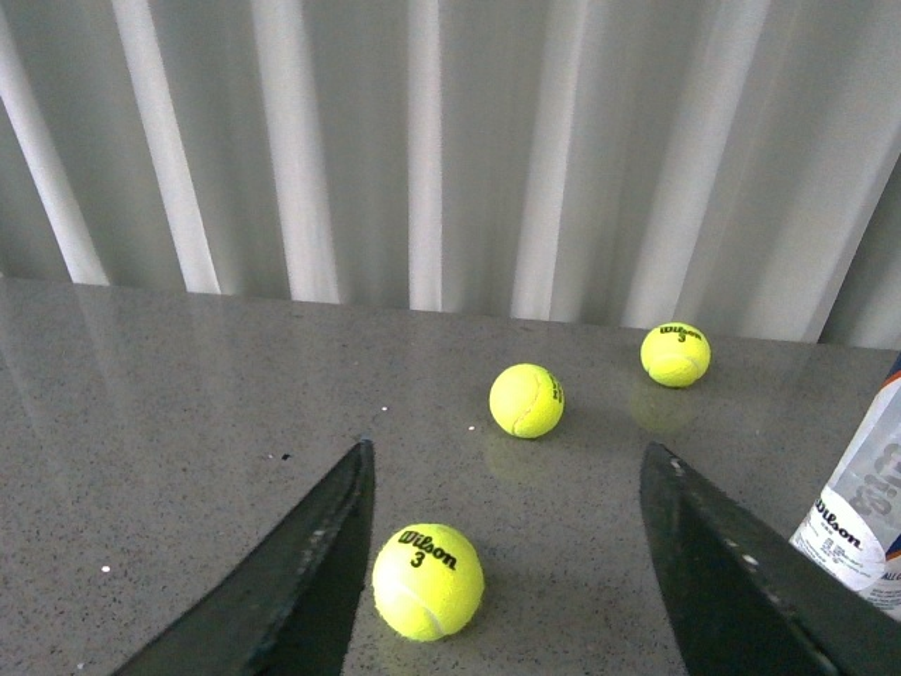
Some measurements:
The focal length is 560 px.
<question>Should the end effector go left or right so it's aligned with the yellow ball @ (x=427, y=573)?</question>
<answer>left</answer>
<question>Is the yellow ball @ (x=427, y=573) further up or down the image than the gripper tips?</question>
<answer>down</answer>
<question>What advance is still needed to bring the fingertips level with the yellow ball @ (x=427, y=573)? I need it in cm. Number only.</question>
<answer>13.7</answer>
